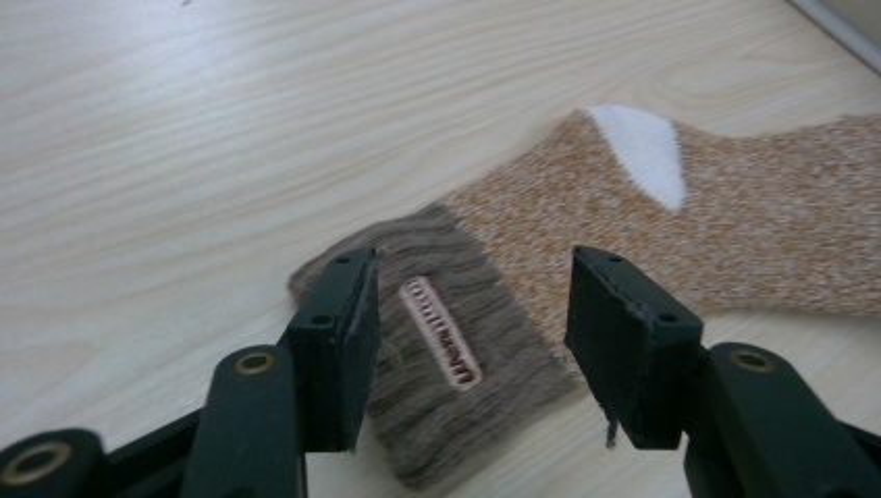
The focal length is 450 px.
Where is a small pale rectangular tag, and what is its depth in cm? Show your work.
Location: (439, 330)
Edge pixels: (410, 279), (471, 387)
Size in pixels = √((471 − 410)² + (387 − 279)²) = 124 px
True size ≈ 4.2 cm
Distance = focal length × true size / size in pixels = 450 × 4.2 / 124 = 15.2 cm
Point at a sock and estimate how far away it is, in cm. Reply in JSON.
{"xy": [665, 235], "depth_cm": 18.6}
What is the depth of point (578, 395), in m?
0.159
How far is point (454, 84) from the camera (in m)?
0.220
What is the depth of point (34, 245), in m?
0.151
